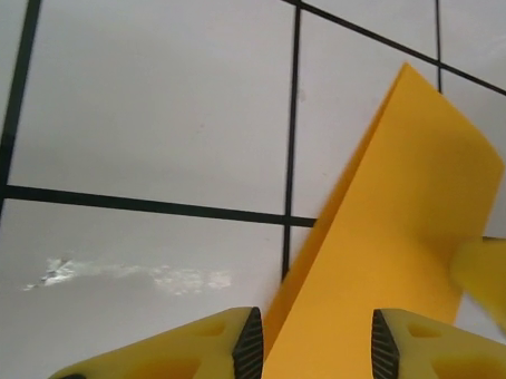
What's the fingertip-to-target distance if the target is the sheet at (402,221) (cm)? Reply in plain English.
Answer: That's about 13.3 centimetres.
